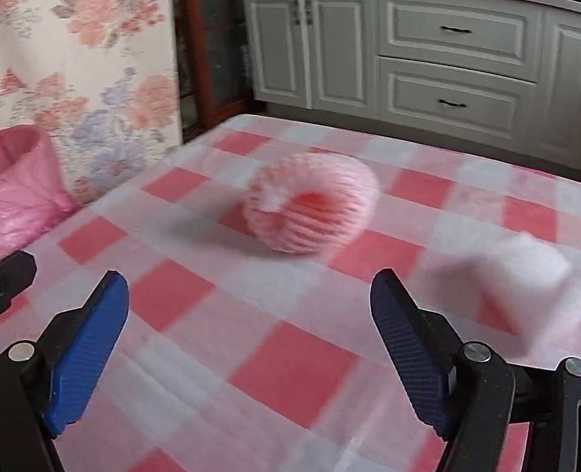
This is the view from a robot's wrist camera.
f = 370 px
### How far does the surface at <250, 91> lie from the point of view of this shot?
I'd estimate 219.7 centimetres.

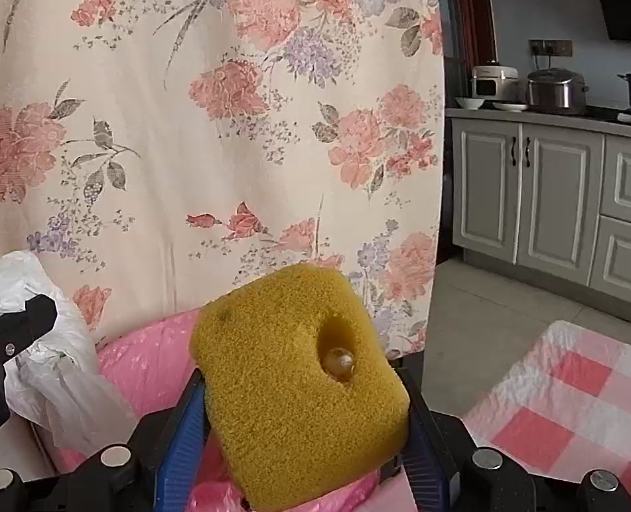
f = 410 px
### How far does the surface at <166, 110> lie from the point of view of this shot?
I'd estimate 39.0 centimetres.

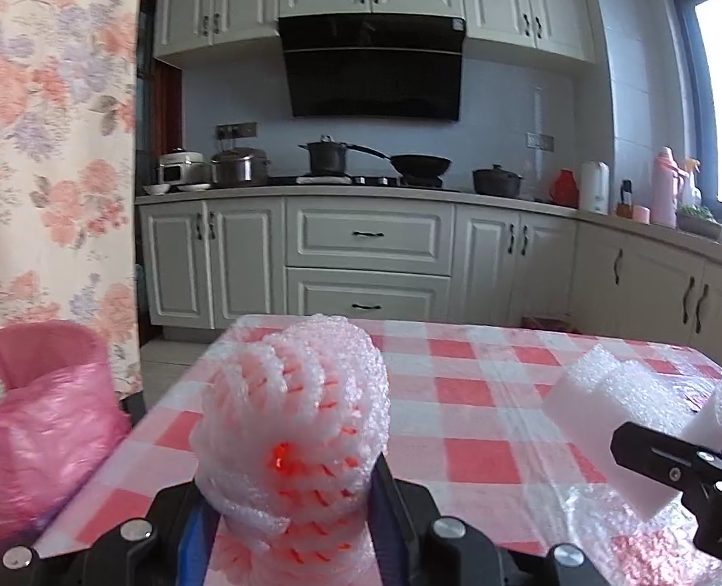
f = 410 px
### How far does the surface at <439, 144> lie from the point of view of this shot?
I'd estimate 213.1 centimetres.

